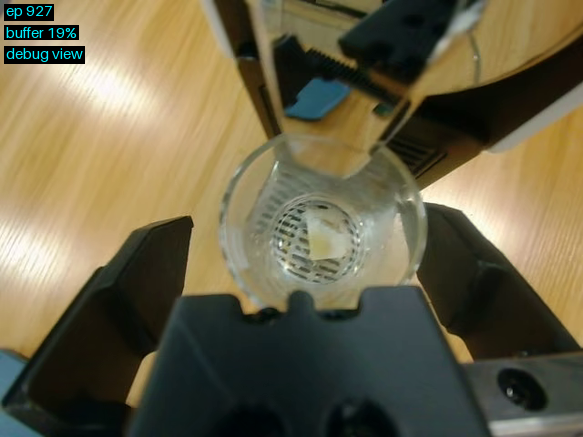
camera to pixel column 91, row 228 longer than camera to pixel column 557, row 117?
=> yes
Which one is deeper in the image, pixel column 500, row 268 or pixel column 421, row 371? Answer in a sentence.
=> Out of pixel column 421, row 371 and pixel column 500, row 268, the one further from the camera is pixel column 500, row 268.
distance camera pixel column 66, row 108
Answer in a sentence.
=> The z-distance from the camera to pixel column 66, row 108 is 22.3 centimeters.
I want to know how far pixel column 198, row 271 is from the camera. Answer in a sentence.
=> From the lens, pixel column 198, row 271 is about 20.2 centimeters away.
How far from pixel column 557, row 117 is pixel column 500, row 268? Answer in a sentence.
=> The direct distance between pixel column 500, row 268 and pixel column 557, row 117 works out to 4.1 centimeters.
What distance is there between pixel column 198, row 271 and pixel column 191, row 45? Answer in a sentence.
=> Pixel column 198, row 271 and pixel column 191, row 45 sit about 18.9 centimeters from each other.
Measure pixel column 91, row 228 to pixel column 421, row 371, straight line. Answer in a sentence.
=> Measured point to point, pixel column 91, row 228 and pixel column 421, row 371 are 24.5 centimeters apart.
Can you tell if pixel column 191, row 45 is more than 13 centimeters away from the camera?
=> yes
